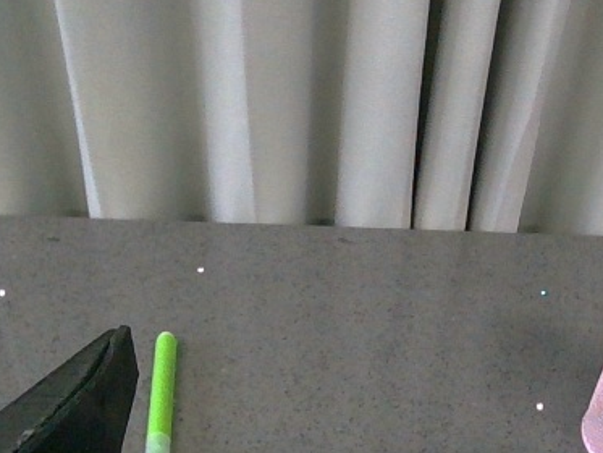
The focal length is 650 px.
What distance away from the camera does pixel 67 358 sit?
1.614 feet

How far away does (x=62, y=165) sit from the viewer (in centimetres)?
67.7

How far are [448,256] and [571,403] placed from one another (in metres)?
0.197

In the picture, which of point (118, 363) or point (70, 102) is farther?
point (70, 102)

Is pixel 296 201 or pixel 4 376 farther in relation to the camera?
pixel 296 201

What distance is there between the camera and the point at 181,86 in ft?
2.050

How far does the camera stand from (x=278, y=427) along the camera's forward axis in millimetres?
438

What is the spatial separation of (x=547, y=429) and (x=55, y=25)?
0.504 meters

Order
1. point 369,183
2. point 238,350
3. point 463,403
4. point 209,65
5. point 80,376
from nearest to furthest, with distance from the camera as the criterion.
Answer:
point 80,376 < point 463,403 < point 238,350 < point 209,65 < point 369,183

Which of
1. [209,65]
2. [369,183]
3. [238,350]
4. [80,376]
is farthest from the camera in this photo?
[369,183]

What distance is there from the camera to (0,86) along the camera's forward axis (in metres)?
0.605

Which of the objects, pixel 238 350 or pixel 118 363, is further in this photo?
pixel 238 350

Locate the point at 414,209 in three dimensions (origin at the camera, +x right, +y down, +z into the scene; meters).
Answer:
(0.118, -0.018, 0.666)

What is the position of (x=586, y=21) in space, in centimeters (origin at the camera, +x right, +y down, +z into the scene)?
(26.0, -18.7, 57.3)

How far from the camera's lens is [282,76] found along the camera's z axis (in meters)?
0.580

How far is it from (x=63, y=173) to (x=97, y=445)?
0.638m

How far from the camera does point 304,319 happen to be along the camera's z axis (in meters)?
0.535

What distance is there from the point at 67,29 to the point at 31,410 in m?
0.525

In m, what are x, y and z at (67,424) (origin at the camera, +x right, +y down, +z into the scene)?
(-0.028, 0.024, 0.079)

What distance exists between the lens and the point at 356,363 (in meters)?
0.493

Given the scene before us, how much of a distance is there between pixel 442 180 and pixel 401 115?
0.277 ft

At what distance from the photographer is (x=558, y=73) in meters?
0.578

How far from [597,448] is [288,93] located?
15.06 inches
